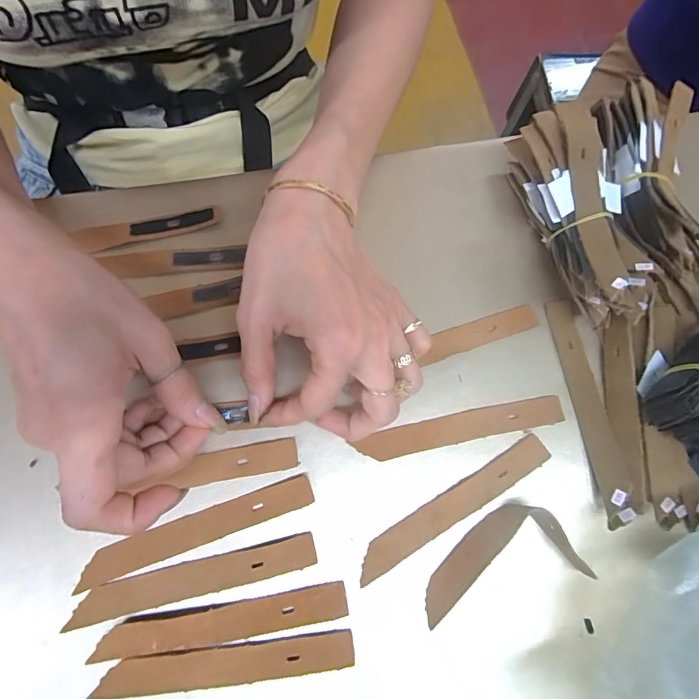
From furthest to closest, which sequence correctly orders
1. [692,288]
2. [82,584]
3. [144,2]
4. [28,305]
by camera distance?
1. [692,288]
2. [82,584]
3. [144,2]
4. [28,305]

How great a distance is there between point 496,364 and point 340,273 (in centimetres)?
12.1

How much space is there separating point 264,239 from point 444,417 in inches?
5.64

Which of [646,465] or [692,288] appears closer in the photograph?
[646,465]

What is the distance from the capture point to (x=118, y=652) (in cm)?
20.2

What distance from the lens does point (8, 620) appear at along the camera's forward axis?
0.204 meters

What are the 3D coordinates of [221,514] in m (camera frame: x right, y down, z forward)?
(-0.070, 0.090, 0.222)

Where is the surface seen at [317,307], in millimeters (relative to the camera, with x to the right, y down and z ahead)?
(-15, -19, 187)

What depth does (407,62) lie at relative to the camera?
10.63 inches

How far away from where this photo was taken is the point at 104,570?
211 mm

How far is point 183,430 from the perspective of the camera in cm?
21.8

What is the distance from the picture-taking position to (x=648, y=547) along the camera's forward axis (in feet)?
0.743

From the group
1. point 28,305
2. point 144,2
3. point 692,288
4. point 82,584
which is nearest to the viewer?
point 28,305

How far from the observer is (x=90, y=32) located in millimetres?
194

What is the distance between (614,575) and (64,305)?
0.300m

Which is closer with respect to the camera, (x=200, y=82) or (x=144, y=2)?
(x=144, y=2)

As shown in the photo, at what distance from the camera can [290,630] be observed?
206mm

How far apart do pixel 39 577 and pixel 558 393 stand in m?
0.304

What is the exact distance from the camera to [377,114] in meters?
0.256

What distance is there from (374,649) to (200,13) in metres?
0.331

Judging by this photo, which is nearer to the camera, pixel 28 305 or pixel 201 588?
pixel 28 305

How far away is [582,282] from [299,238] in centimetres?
16.6

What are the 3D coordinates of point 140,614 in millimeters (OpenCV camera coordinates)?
(-106, 134, 206)
